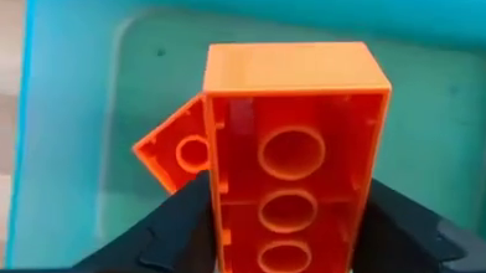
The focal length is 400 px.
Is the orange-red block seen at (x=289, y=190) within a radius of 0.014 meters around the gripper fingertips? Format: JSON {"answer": false}
